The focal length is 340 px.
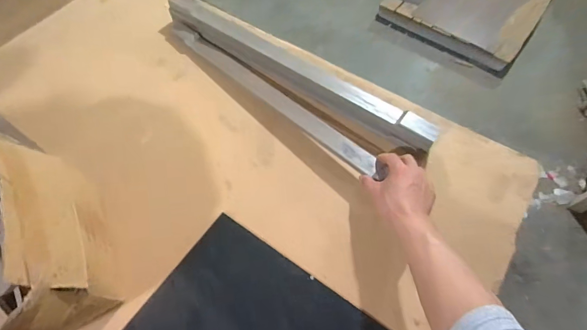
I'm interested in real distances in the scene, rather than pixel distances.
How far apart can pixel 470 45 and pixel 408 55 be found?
1.087 ft

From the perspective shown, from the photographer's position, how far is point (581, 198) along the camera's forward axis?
1.539 meters

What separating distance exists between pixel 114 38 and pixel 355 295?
32.66 inches

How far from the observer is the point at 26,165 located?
460 millimetres

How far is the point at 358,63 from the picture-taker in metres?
2.100

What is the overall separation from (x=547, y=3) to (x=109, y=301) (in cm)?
264.9

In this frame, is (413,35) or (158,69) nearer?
(158,69)

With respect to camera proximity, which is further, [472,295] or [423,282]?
[423,282]

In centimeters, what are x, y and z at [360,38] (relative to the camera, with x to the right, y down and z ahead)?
(40.1, -76.1, 209.2)

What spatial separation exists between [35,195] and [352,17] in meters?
2.001

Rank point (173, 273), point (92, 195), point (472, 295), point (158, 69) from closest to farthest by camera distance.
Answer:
1. point (472, 295)
2. point (173, 273)
3. point (92, 195)
4. point (158, 69)

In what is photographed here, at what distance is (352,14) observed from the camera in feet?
6.789

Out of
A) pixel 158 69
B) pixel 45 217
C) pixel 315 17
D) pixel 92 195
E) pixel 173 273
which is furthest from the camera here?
pixel 315 17

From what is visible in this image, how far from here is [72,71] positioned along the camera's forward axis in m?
0.801

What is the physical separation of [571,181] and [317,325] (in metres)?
1.648

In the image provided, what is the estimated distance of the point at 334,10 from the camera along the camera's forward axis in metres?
2.062

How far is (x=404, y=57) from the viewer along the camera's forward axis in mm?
2066

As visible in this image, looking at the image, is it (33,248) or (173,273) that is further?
(173,273)

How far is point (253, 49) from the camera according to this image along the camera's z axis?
77.0 cm

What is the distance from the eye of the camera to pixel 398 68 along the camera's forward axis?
209.3 cm

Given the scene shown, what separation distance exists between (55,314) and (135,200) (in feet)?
0.844

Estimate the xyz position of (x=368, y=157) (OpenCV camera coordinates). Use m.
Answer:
(0.136, -0.014, 0.628)

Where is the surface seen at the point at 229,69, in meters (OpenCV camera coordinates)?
(-0.149, -0.220, 0.779)
